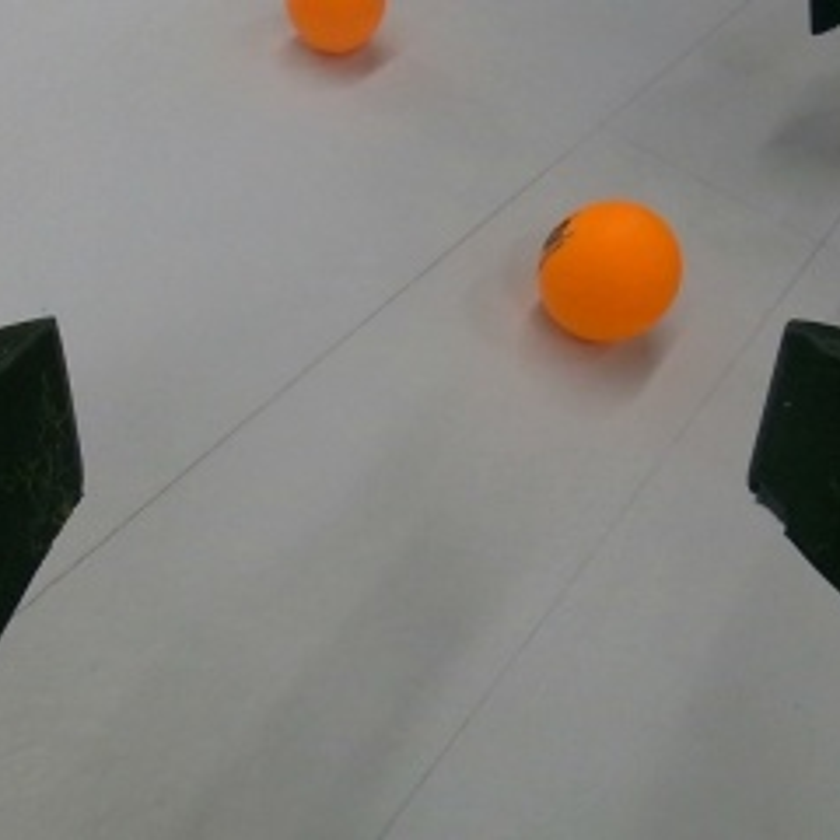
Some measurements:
<question>the depth at the orange ball @ <610, 253>, in millimeters?</question>
<answer>204 mm.</answer>
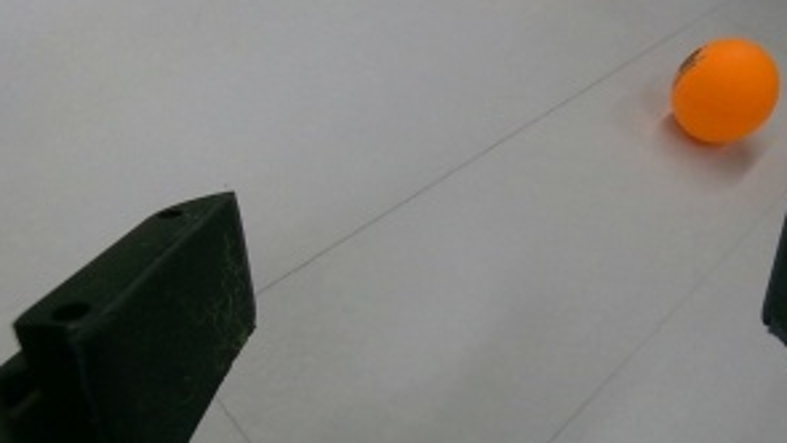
<question>the depth at the orange ball, in millimeters?</question>
<answer>217 mm.</answer>
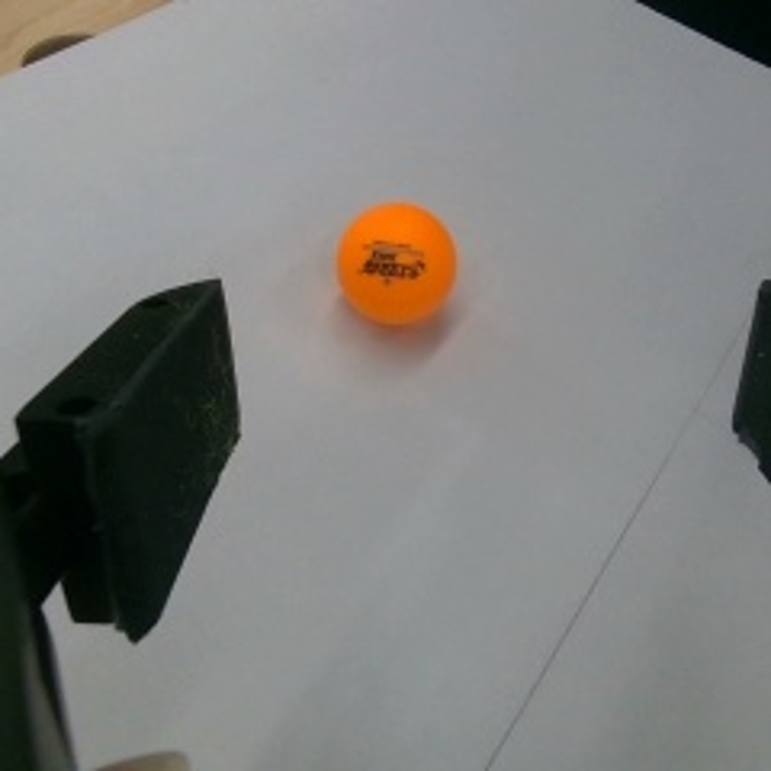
<question>the depth at the orange ping-pong ball, in millimeters?</question>
<answer>215 mm.</answer>
